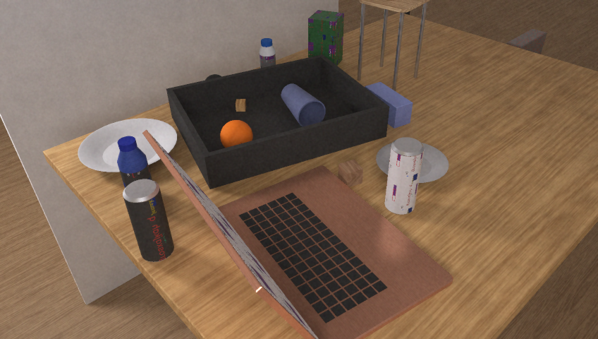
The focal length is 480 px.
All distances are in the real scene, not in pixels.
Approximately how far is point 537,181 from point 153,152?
0.770 meters

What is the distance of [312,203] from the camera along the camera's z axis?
864 mm

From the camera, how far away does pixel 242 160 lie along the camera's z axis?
91.7 cm

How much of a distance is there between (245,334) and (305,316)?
8.7 cm

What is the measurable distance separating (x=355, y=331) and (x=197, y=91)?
27.07 inches

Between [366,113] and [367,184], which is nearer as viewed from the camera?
[367,184]

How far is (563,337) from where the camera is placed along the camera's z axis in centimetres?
155.8

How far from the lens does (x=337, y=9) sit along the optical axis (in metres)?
1.907

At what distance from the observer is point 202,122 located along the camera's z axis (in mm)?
1112

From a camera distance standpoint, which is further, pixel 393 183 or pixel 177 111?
pixel 177 111

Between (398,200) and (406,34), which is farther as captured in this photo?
(406,34)

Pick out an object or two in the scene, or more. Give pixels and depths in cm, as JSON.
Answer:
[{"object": "block", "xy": [395, 102], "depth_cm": 106.4}, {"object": "cube", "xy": [350, 173], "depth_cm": 89.9}, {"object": "can", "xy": [149, 219], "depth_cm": 71.8}]

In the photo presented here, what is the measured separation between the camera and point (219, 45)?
62.99 inches

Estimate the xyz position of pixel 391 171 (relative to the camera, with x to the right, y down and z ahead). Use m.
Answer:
(0.155, 0.003, 0.812)

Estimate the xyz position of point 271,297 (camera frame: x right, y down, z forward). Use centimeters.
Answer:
(-2.8, 13.0, 49.0)

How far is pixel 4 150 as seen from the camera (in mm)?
2482

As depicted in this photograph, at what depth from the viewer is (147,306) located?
5.540 ft

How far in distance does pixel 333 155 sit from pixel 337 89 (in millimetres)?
242
